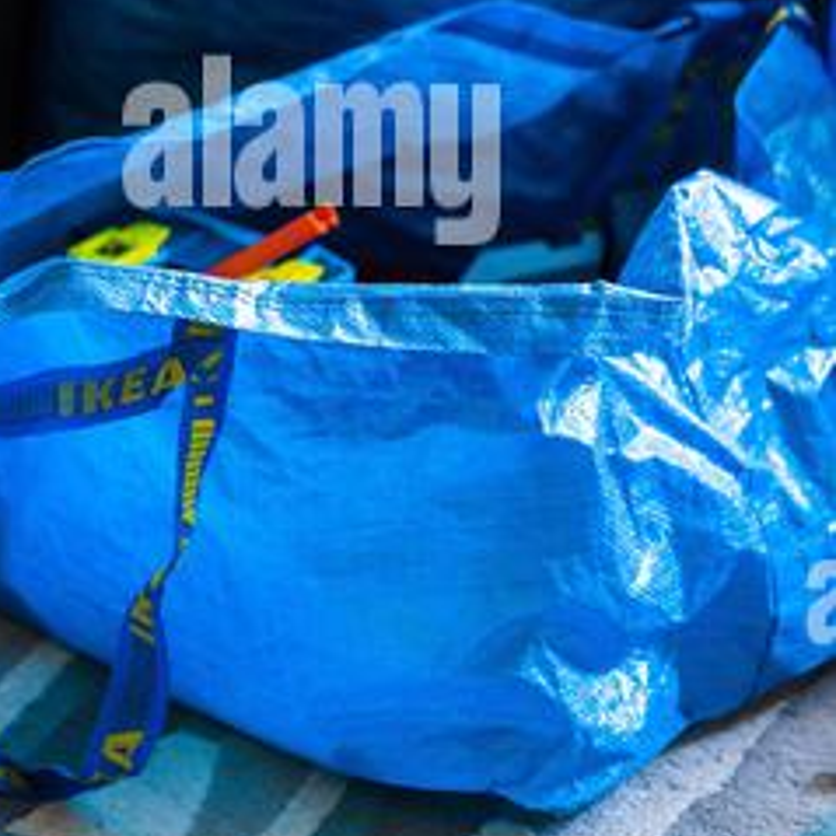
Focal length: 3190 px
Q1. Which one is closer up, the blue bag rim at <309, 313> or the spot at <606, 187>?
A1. The blue bag rim at <309, 313> is closer to the camera.

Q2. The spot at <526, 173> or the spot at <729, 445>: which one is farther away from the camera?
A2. That's the spot at <526, 173>.

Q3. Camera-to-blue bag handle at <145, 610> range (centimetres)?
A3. Looks like 176 centimetres.

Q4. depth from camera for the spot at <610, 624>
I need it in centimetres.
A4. 178 centimetres from the camera.

